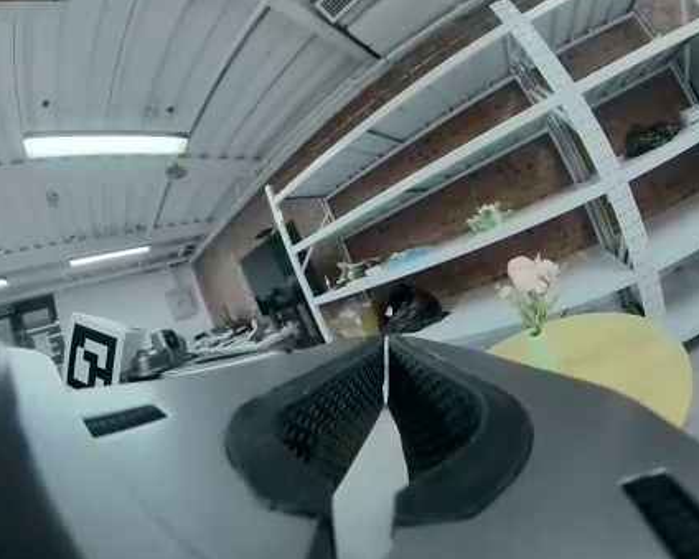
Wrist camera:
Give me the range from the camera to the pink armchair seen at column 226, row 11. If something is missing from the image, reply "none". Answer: none
